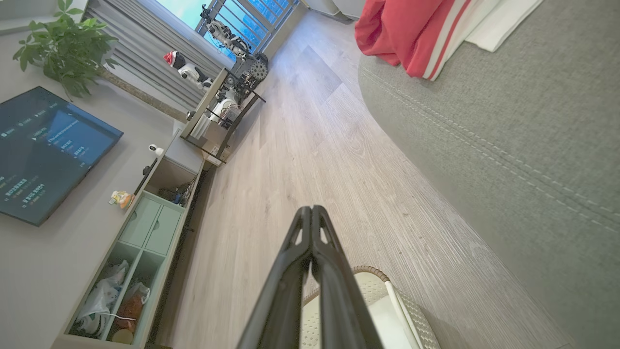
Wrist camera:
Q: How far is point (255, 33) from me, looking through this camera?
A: 3.44 metres.
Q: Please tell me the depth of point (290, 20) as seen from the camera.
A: 3.16 metres.
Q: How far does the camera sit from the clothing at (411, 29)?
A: 0.24 metres.
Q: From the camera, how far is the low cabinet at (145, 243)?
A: 1.50 metres.
